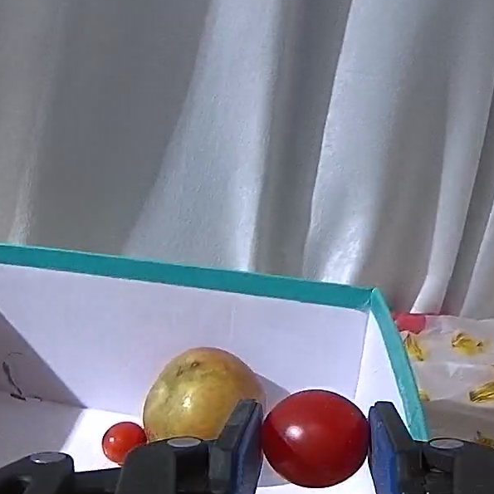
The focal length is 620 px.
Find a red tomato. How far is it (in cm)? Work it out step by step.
Location: (315, 441)
Endpoints: (315, 389), (315, 488)
Apparent size = 488 - 389 = 99 px
Physical size: about 2.2 cm
Distance = focal length * physical size / apparent size = 620 * 2.2 / 99 = 13.8 cm
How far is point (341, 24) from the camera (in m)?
0.469
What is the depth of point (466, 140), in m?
0.506
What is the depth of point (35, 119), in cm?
43.6
